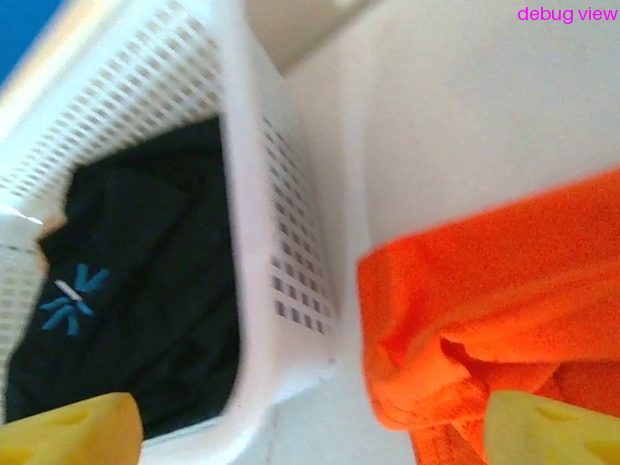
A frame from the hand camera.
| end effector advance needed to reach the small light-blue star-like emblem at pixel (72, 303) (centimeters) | 19.2 |
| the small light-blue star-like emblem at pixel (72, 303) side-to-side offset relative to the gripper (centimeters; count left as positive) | +15.7 |
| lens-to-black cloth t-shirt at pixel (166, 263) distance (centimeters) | 28.9 |
